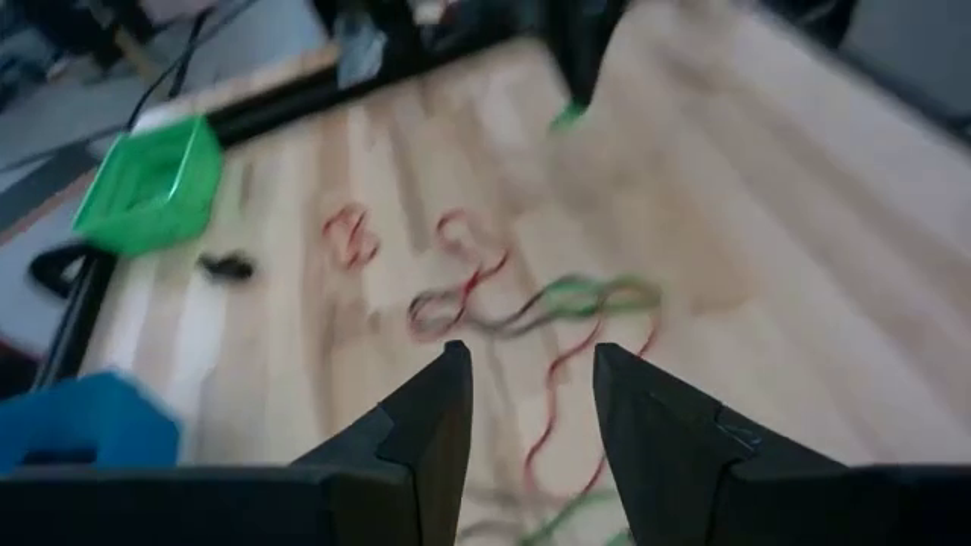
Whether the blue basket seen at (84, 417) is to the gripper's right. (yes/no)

no

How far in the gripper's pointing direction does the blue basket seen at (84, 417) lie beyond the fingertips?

201 millimetres

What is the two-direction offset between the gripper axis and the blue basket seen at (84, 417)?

left 307 millimetres, then down 162 millimetres

